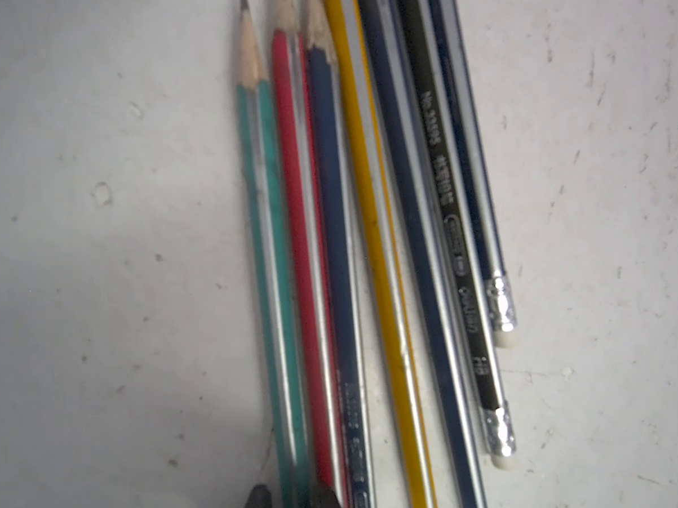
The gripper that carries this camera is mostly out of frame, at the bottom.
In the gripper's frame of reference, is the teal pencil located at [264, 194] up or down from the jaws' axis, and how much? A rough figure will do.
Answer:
Move the gripper 0.07 metres up.
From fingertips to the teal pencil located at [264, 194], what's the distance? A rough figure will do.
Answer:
It measures 0.07 metres.
